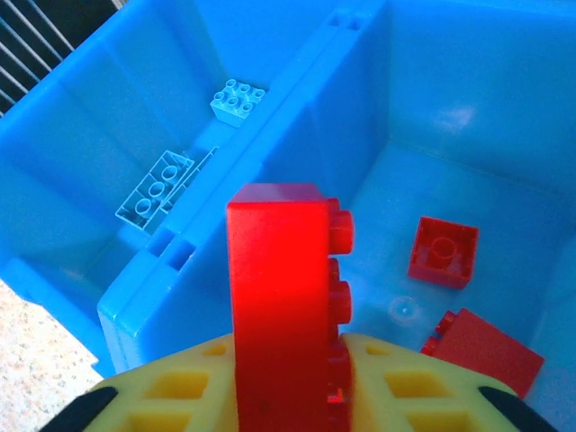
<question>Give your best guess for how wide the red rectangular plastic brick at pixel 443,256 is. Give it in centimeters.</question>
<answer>Maybe 3.3 cm.</answer>
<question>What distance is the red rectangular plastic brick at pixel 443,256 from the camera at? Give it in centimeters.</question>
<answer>20.4 cm, roughly.</answer>
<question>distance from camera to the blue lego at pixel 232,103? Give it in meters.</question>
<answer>Depth: 0.293 m.</answer>
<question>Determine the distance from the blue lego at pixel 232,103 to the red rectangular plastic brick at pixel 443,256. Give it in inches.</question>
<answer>That's roughly 7.9 in.</answer>
